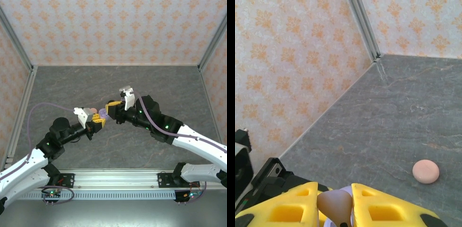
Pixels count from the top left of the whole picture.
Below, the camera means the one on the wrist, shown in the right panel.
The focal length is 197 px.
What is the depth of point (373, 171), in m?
0.462
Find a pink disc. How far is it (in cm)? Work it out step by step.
Position in the image: (425, 171)
Opposite edges: (426, 160), (426, 183)
Span in the image = 183 - 160 = 23 px
Real span ≈ 4.7 cm
Depth = focal length * real span / span in the image = 197 * 4.7 / 23 = 40.3 cm
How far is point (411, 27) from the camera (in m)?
0.661
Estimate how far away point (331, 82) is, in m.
0.791
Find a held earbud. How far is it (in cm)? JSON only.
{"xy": [335, 204], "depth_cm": 8.3}
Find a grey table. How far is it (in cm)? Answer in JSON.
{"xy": [415, 115], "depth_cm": 51.8}
